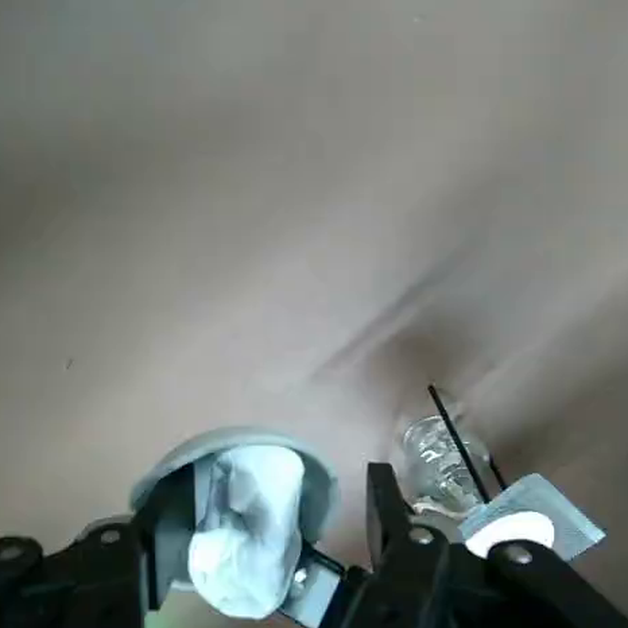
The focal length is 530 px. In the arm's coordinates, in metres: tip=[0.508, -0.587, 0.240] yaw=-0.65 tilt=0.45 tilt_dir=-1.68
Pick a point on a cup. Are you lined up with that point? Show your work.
Cup: pixel (316, 495)
Where the gripper would land: (280, 489)
Offset right in the image ≈ 0.014 m
Offset up in the image ≈ -0.016 m
Image right, in the arm's axes = (cos(yaw), sin(yaw)) = (cos(-0.65), sin(-0.65)) = (0.796, -0.605)
Image up, in the arm's axes = (-sin(yaw), cos(yaw)) = (0.605, 0.796)
Move = offset right × image right + offset up × image up = 0.014 × (0.796, -0.605) + (-0.016) × (0.605, 0.796) = (0.001, -0.021) m
Goal = tip + move = (0.508, -0.587) + (0.001, -0.021) = (0.509, -0.608) m
Distance to move = √(0.001² + (-0.021)²) = 0.021 m
Lined up (within 0.02 m)? 0.021 ≥ 0.02, so no
